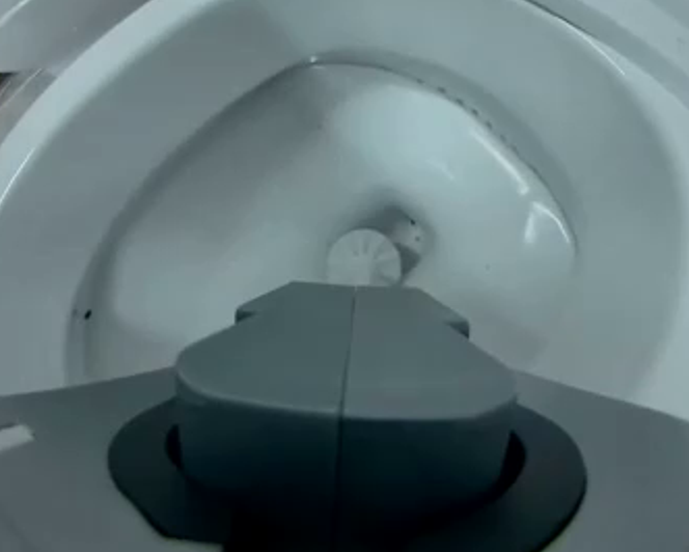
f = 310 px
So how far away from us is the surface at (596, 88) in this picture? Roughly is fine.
approx. 11 centimeters
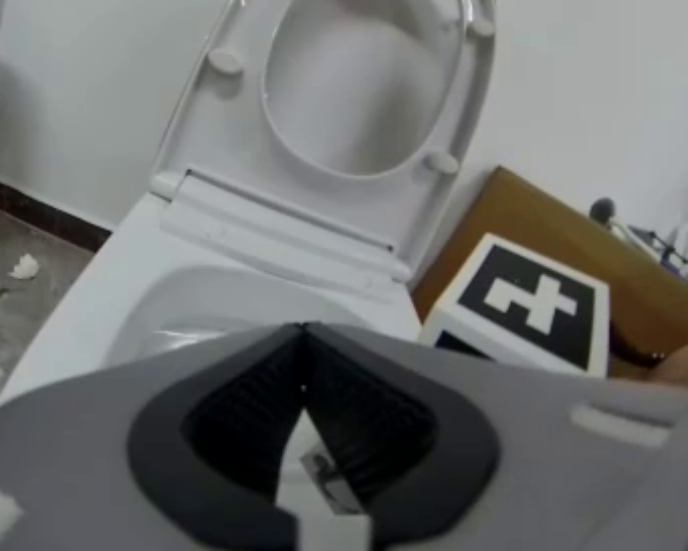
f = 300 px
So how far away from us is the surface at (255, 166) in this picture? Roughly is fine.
approx. 34 centimeters
